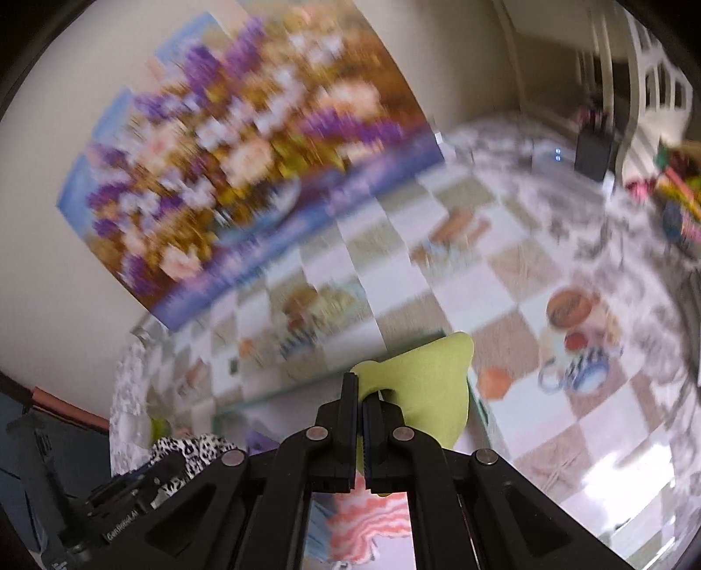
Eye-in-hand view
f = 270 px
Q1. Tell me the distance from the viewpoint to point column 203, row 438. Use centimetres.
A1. ~19.4 centimetres

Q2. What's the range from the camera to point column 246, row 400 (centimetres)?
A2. ~31.3 centimetres

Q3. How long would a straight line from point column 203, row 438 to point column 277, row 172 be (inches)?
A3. ~12.8 inches

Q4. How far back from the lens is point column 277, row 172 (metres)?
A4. ~0.319 metres

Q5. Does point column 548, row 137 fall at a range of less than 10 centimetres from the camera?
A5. no

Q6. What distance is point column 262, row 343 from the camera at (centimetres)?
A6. ~33.9 centimetres

